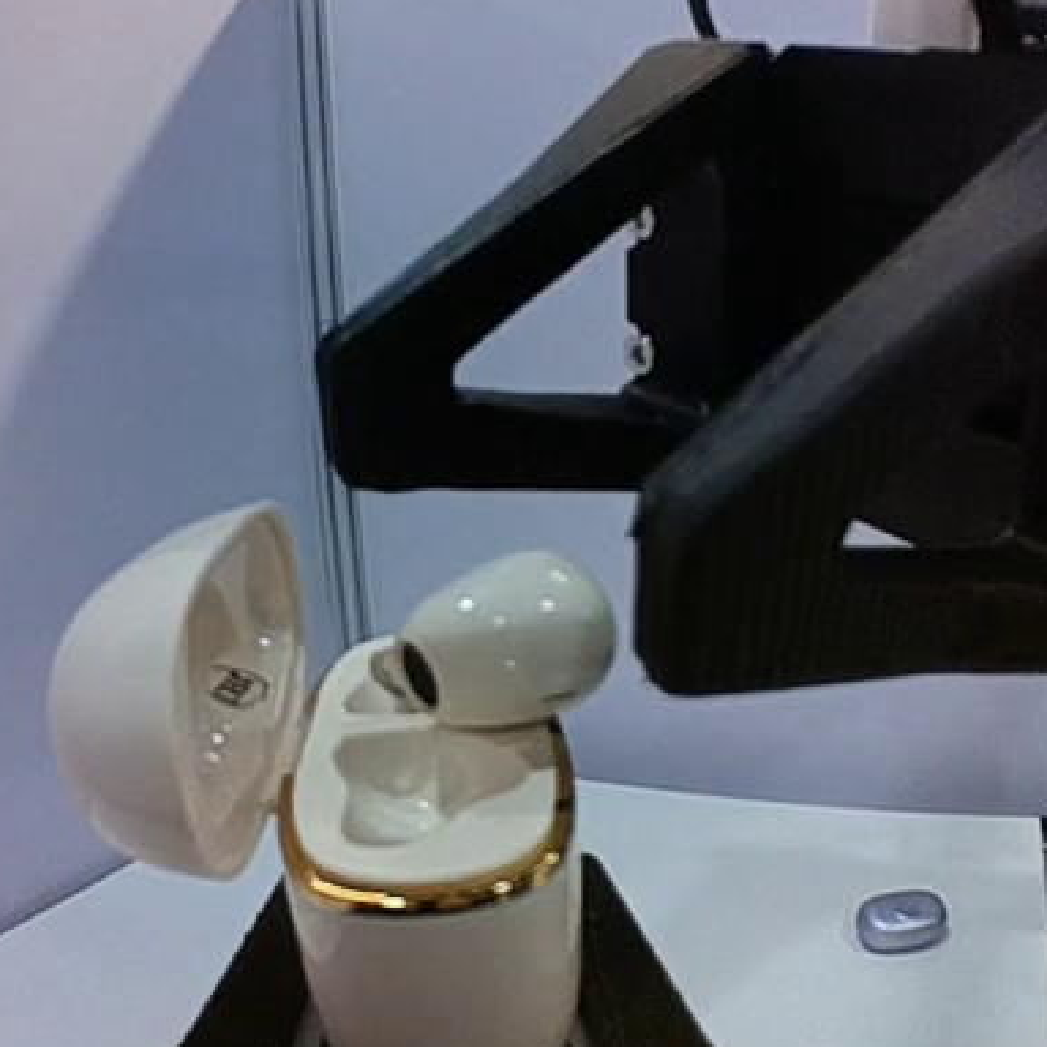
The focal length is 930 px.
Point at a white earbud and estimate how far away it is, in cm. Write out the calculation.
Pixel: (500, 647)
Endpoints: (410, 694), (602, 598)
Size in pixels = sqrt((602 - 410)**2 + (694 - 598)**2) = 215 px
Physical size ~ 1.9 cm
Distance = focal length * physical size / size in pixels = 930 * 1.9 / 215 = 8.2 cm
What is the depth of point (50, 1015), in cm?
48.3
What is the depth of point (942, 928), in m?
0.495
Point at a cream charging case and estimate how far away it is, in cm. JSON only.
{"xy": [429, 849], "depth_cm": 6.0}
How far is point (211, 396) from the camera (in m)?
0.844
